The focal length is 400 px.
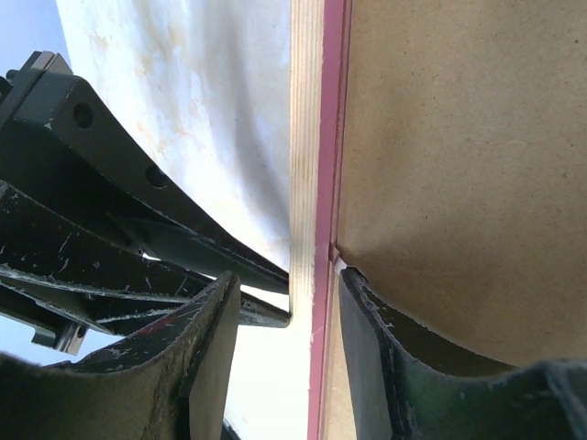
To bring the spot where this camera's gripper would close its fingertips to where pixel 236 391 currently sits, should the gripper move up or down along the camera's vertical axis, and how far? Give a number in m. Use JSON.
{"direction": "down", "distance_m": 0.122}

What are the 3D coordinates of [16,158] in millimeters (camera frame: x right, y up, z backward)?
(-82, 18, -118)

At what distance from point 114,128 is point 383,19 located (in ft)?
0.300

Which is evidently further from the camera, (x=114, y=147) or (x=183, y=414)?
(x=114, y=147)

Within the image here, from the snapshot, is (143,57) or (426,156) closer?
(426,156)

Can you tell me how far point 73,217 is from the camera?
0.140m

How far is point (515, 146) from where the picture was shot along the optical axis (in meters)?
0.085

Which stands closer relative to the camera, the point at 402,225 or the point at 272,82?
the point at 402,225

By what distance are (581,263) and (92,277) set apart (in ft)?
0.433

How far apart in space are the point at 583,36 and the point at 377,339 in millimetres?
70

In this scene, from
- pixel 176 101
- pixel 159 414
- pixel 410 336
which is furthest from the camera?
pixel 176 101

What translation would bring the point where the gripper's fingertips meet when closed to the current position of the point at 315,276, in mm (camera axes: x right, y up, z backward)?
(10, -1, -7)

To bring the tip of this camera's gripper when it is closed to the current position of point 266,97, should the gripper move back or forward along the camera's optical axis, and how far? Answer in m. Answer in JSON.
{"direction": "forward", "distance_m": 0.023}

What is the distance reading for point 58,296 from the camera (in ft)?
0.459

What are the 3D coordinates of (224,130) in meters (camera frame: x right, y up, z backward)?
(-0.037, 0.047, -0.211)

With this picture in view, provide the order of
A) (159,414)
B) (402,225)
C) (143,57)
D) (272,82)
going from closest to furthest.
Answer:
(159,414)
(402,225)
(272,82)
(143,57)

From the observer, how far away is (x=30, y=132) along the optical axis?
0.117m

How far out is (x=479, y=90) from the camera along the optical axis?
0.087 m

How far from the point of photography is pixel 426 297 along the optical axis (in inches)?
4.73

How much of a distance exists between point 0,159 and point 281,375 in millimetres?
191

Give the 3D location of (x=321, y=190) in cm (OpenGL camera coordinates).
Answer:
(1.0, 1.0, -13.8)

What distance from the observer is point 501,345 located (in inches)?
4.08

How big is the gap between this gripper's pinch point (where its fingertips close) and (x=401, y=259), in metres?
0.044

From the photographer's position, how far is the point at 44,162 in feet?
0.409

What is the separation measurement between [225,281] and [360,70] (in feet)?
0.252

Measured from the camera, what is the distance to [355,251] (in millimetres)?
140

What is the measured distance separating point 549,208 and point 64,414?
9.2 cm
